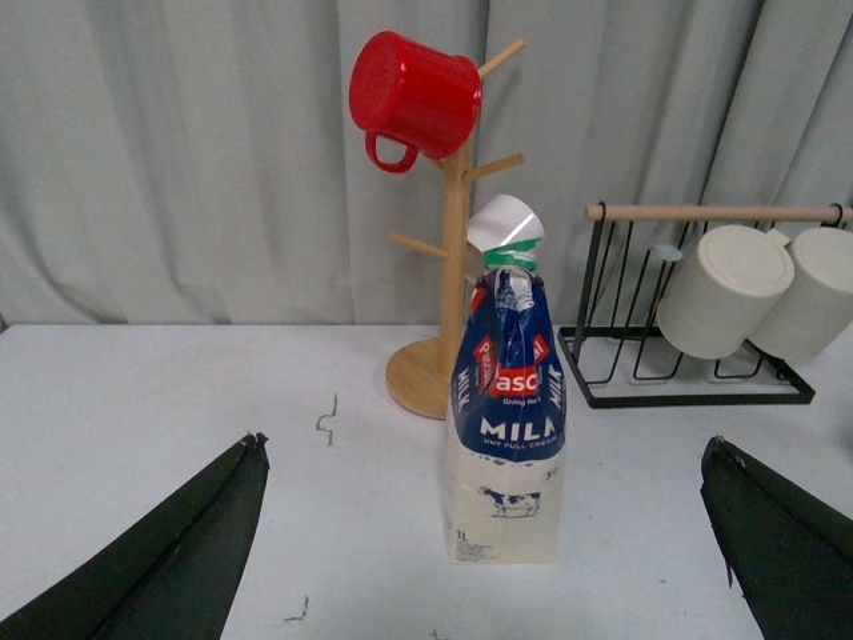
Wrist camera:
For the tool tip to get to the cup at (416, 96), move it 1.5 centimeters to the left, 2.7 centimeters up and 29.7 centimeters forward.
